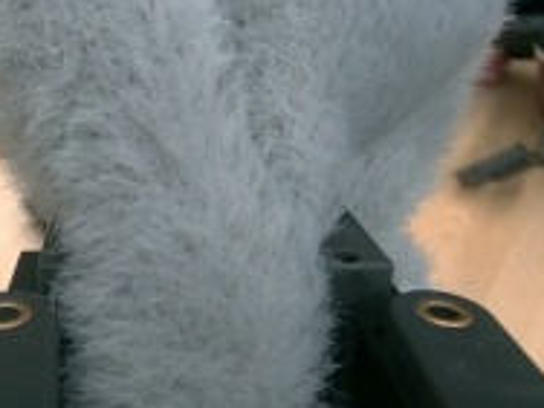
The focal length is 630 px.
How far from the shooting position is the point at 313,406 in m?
0.084

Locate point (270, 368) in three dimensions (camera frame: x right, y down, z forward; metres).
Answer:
(0.000, 0.021, 0.080)

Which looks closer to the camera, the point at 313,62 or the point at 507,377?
the point at 507,377

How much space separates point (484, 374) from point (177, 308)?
3.4 centimetres

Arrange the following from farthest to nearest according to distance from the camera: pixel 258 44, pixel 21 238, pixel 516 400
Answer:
pixel 21 238 → pixel 258 44 → pixel 516 400

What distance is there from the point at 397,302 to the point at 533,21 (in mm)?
382

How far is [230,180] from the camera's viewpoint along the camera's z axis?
3.20 inches

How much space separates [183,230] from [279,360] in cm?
2.1

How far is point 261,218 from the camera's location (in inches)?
3.26

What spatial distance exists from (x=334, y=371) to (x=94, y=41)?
0.053 metres

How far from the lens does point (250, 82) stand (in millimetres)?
87

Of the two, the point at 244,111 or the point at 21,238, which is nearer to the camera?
the point at 244,111

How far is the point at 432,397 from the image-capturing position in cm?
6.6

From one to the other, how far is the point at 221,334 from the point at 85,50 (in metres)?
0.039

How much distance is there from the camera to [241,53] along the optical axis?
0.284 feet

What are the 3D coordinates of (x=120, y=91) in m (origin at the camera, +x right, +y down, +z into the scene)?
(-0.019, -0.014, 0.076)

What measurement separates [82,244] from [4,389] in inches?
0.90

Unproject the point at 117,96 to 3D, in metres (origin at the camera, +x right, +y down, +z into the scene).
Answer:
(-0.019, -0.013, 0.076)

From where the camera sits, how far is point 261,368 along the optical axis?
8.0 cm

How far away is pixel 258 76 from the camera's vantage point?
8.7 centimetres

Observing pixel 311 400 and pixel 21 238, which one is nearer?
pixel 311 400

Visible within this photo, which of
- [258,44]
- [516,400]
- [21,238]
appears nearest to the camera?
[516,400]

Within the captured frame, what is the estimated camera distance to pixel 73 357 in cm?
7.5
